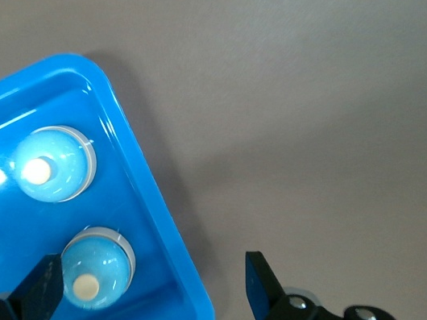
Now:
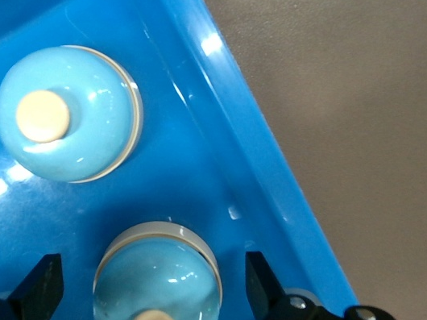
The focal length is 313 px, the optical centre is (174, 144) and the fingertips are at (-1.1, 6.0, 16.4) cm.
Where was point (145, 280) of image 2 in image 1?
[86, 259]
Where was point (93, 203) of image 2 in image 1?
[64, 214]
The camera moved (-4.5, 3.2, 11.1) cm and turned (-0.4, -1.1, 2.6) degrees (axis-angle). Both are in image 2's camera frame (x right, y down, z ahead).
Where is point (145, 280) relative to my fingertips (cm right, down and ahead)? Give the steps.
In image 1: (86, 259)
Lens distortion: small
Without the rotation = (86, 259) rotated by (0.4, 1.1, -2.6) degrees = (98, 260)
Parallax in x = 98 - 145 = -47 px
Pixels from centre = 98 - 174 = -76 px
Depth = (focal length * move right - pixels from centre * move ahead) / parallax = (313 * (-4.5) - (-76) * 11.1) / (-47) = (-1408.5 - (-843.6)) / (-47) = -564.9 / (-47) = 12.0 cm
Right of the camera = (x - centre x) * depth / focal length = (145 - 174) * 12.0 / 313 = -1.1 cm
Down from the camera = (y - centre y) * depth / focal length = (280 - 144) * 12.0 / 313 = 5.2 cm
From the fingertips = (right, down, depth) - fingertips = (-1.1, 5.2, 12.0) - (-1.1, 6.0, 16.4) = (0.0, -0.8, -4.4) cm
Would the fingertips close on that exact spot? maybe
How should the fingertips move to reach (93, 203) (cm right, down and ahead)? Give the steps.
In image 1: (64, 214)
Lens distortion: small
Without the rotation = (64, 214) rotated by (0.4, 1.1, -2.6) degrees = (74, 216)
Parallax in x = 74 - 93 = -19 px
Pixels from centre = 74 - 174 = -100 px
Depth = (focal length * move right - pixels from centre * move ahead) / parallax = (313 * (-4.5) - (-100) * 11.1) / (-19) = (-1408.5 - (-1110)) / (-19) = -298.5 / (-19) = 15.7 cm
Right of the camera = (x - centre x) * depth / focal length = (93 - 174) * 15.7 / 313 = -4.1 cm
Down from the camera = (y - centre y) * depth / focal length = (203 - 144) * 15.7 / 313 = 3.0 cm
From the fingertips = (right, down, depth) - fingertips = (-4.1, 3.0, 15.7) - (-1.1, 6.0, 16.4) = (-3.0, -3.0, -0.7) cm
Would the fingertips close on that exact spot? no
